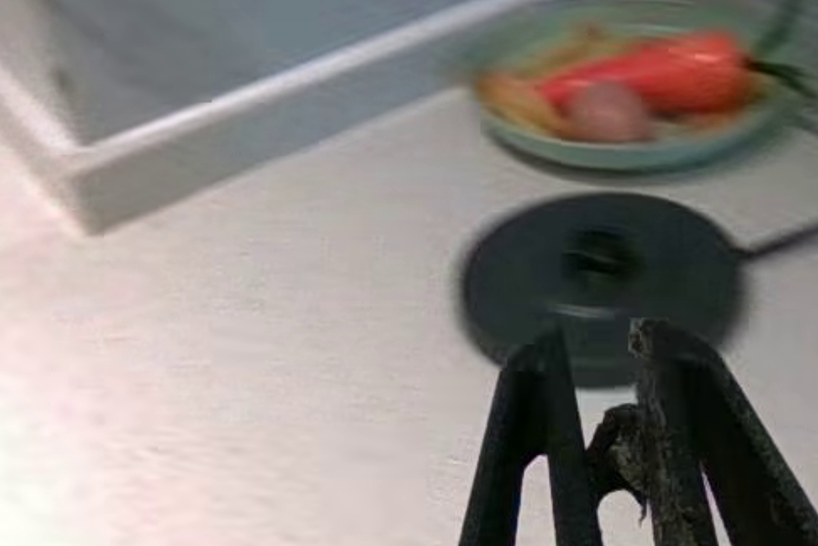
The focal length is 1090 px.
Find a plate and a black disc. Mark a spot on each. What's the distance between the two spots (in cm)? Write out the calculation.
Plate: pixel (635, 17), depth ≈ 71.8 cm
Black disc: pixel (597, 261), depth ≈ 52.5 cm
Difference across the image ≈ 18.9 cm
Depth difference = 71.8 - 52.5 = 19.3 cm
Straight-line distance = sqrt(difference across the image^2 + depth difference^2) = sqrt(18.9^2 + 19.3^2) = 27.0 cm
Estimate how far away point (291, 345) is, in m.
0.516
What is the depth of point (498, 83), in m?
0.658
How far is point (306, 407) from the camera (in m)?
0.483
